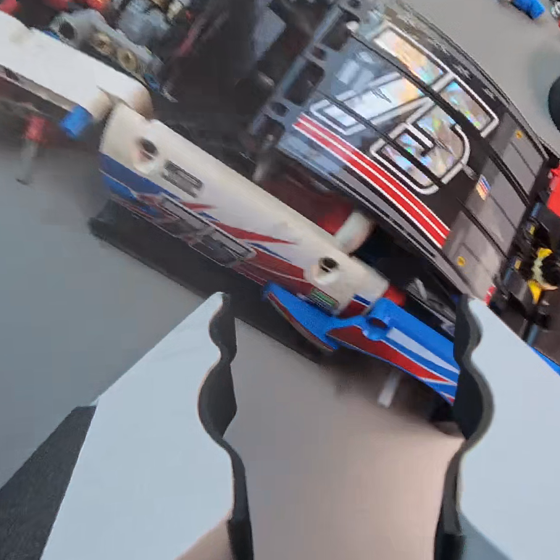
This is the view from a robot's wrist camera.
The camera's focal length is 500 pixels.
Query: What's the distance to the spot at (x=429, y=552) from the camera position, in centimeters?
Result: 18.5 cm
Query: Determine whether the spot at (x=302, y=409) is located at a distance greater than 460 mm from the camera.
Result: no
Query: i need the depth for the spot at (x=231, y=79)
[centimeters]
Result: 17.1 cm
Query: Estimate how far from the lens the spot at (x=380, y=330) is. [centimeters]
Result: 16.4 cm
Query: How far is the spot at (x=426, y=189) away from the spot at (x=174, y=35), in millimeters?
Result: 86 mm
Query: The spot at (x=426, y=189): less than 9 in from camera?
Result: yes
